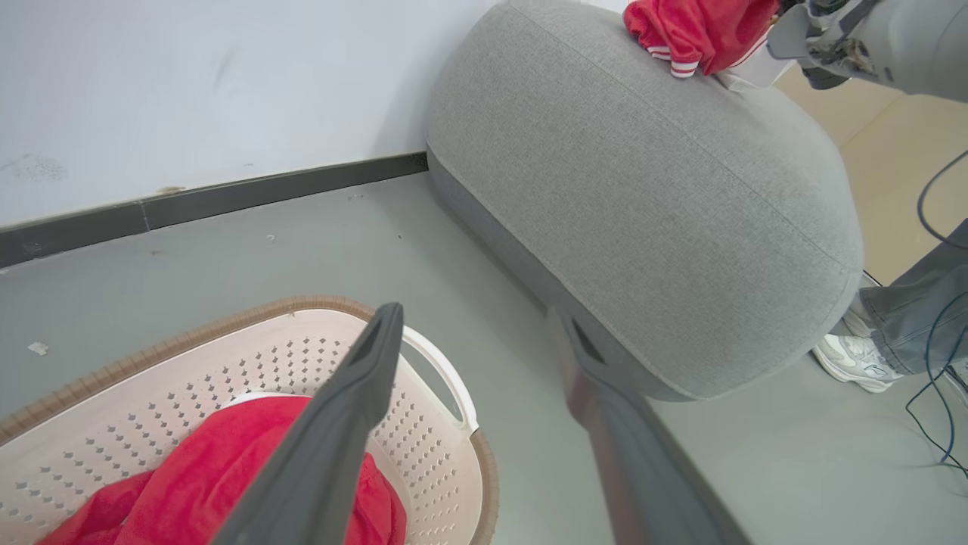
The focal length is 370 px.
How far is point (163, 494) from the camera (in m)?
0.26
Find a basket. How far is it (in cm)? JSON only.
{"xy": [151, 353], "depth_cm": 21.9}
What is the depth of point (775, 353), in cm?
37.3
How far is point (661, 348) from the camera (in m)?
0.43
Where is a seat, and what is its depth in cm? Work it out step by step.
Pixel: (643, 188)
Opposite edges: (472, 28), (818, 337)
Span in the image = √((818 − 472)² + (337 − 28)²) = 464 px
True span ≈ 52.9 cm
Depth = focal length × true span / span in the image = 370 × 52.9 / 464 = 42.2 cm
